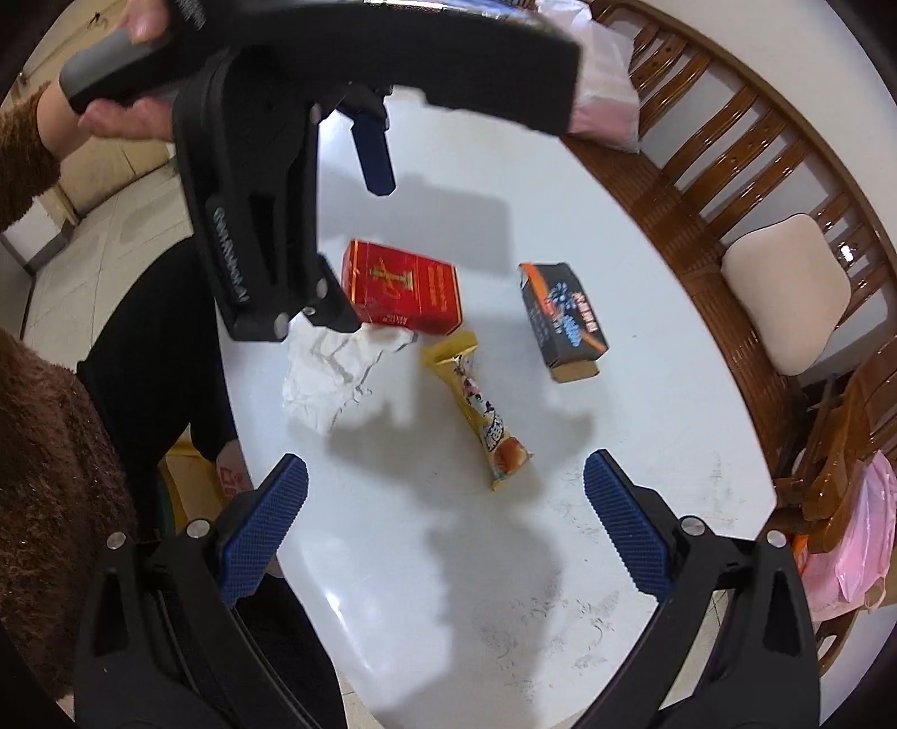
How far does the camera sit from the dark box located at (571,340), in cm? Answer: Approximately 25.8 cm
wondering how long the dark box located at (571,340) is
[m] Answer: Approximately 0.104 m
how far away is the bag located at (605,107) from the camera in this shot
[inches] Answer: Approximately 28.2 in
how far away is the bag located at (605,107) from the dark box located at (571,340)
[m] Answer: Approximately 0.916 m
